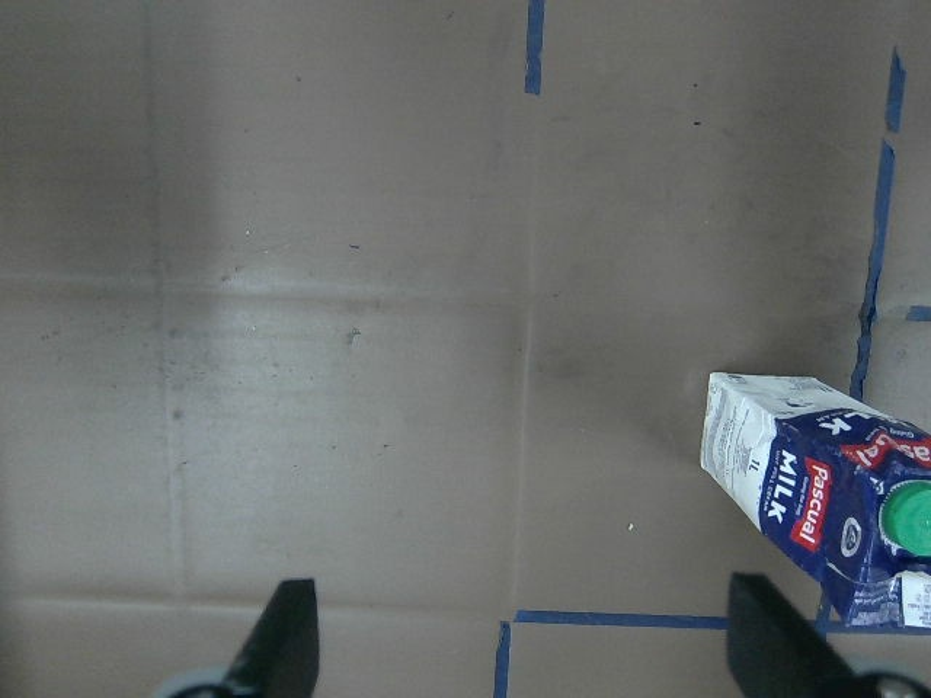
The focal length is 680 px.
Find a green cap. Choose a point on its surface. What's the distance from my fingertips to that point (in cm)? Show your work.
Where the fingertips would meet: pixel (518, 594), depth ≈ 16.0 cm
Green cap: pixel (906, 508), depth ≈ 28.6 cm
Forward = object depth - fingertip depth = 28.6 - 16.0 = 12.6 cm
Right of the fingertips ≈ 17.5 cm
Down from the fingertips ≈ 0.9 cm
Straight-line distance = sqrt(forward^2 + right^2 + down^2) = sqrt(12.6^2 + 17.5^2 + 0.9^2) = 21.6 cm
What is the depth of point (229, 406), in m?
0.475
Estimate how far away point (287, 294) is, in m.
0.461
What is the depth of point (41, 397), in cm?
47.5
